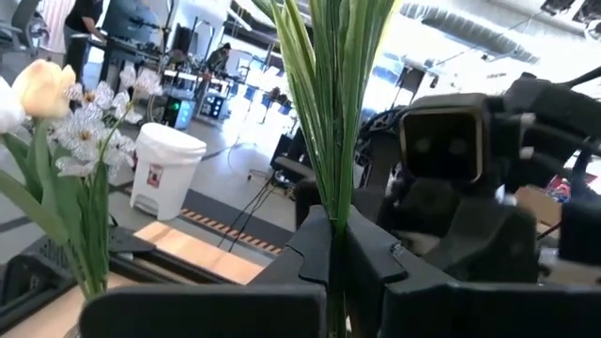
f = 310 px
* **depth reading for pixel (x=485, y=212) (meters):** 0.14
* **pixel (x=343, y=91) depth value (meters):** 0.09
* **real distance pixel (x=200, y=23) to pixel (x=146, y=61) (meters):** 1.18
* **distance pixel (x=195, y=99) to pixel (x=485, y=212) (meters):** 5.24
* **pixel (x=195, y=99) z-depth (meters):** 4.91
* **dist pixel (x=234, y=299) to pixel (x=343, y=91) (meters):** 0.07
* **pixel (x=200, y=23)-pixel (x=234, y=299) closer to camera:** pixel (x=234, y=299)
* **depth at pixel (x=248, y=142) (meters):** 5.18
